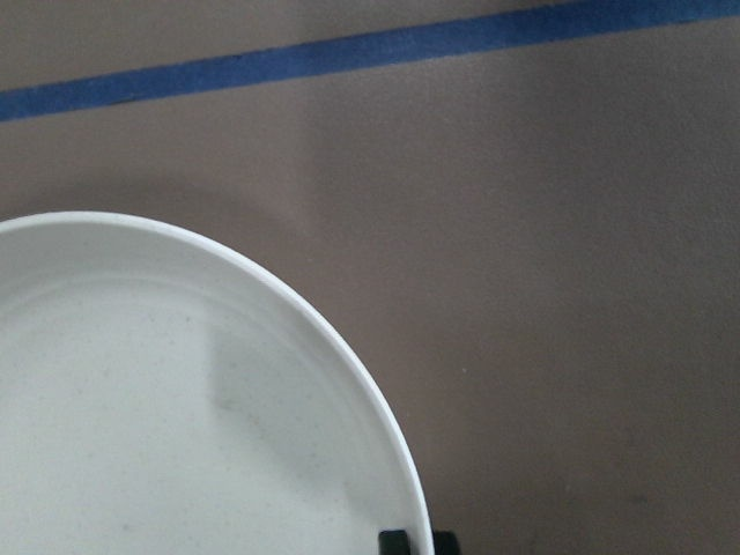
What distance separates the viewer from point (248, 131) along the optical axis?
17.0 cm

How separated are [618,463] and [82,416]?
6.75 inches

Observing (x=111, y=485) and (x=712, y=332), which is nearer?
(x=712, y=332)

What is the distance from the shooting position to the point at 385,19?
162mm

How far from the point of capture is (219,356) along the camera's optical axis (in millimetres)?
171

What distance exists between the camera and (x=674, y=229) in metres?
0.153

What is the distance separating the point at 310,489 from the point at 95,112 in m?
0.142

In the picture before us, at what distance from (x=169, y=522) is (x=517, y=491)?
113 mm

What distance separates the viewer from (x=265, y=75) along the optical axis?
0.168m

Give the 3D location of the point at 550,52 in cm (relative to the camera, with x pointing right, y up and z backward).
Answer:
(5.3, 6.5, -15.5)

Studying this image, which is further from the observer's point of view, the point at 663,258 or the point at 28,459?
the point at 28,459

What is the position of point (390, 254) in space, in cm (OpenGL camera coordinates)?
(0.6, 0.6, -16.6)

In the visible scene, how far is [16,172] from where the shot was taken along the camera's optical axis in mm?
183

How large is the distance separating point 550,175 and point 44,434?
0.184m

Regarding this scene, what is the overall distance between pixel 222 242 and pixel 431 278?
6.9 cm

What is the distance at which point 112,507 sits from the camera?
0.581ft

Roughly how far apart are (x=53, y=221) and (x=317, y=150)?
0.264 feet

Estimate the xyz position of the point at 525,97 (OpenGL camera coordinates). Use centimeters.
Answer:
(4.6, 5.2, -15.7)

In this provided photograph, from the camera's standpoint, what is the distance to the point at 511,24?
6.16 inches

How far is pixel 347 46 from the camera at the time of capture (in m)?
0.164
